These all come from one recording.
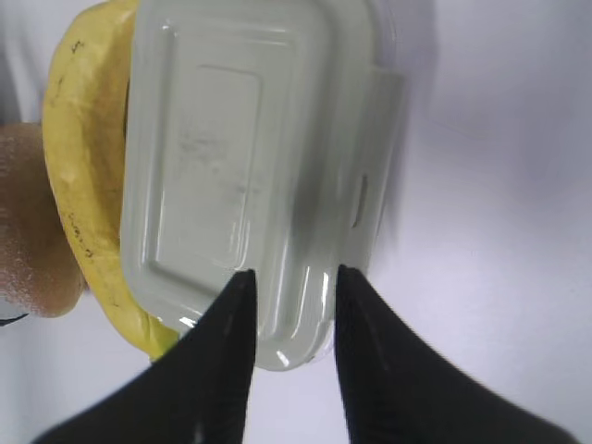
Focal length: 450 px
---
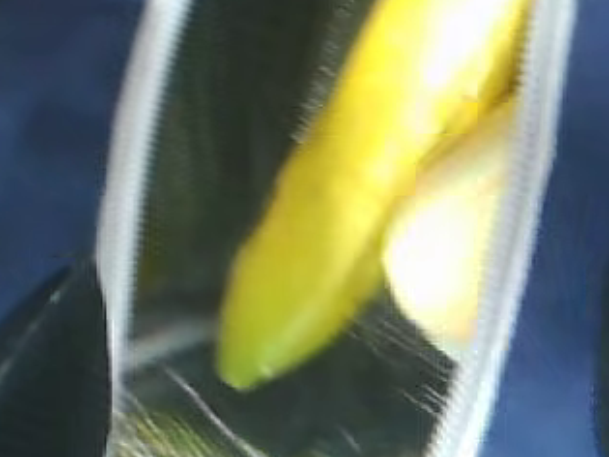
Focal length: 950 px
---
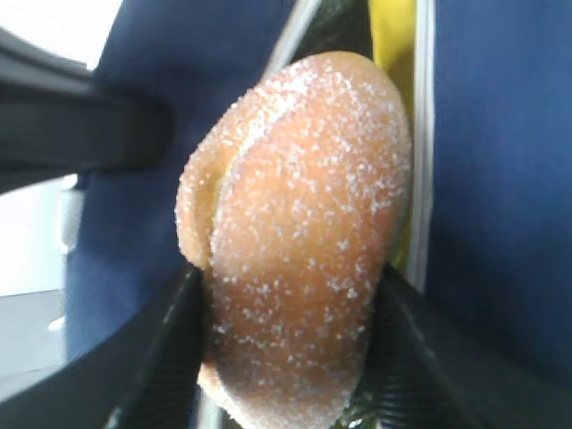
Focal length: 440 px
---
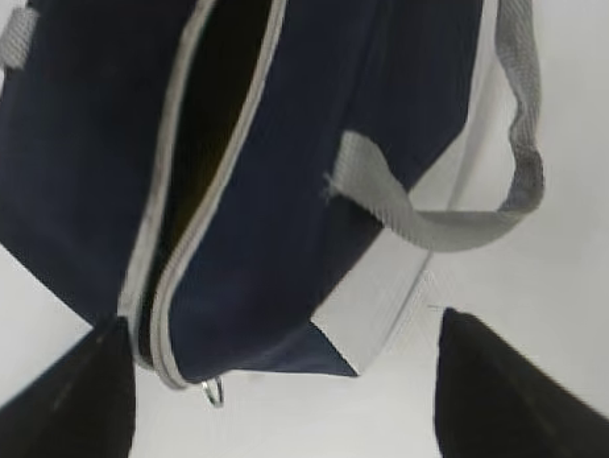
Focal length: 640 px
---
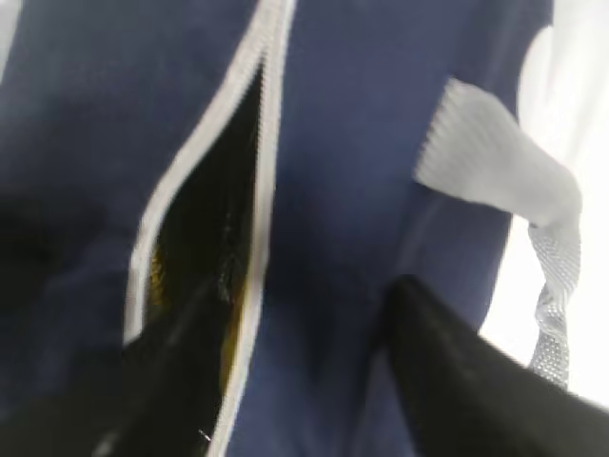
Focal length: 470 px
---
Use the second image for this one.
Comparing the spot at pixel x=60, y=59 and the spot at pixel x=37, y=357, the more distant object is the spot at pixel x=60, y=59.
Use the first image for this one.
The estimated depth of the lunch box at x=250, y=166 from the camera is 0.156 metres.
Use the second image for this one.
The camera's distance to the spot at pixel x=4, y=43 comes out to 0.163 metres.
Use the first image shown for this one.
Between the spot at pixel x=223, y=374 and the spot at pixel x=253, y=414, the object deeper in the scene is the spot at pixel x=253, y=414.
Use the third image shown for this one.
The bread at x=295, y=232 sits 0.093 metres from the camera.
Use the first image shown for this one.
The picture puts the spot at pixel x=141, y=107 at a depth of 0.177 metres.
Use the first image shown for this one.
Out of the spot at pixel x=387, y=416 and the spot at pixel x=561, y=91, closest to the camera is the spot at pixel x=387, y=416.
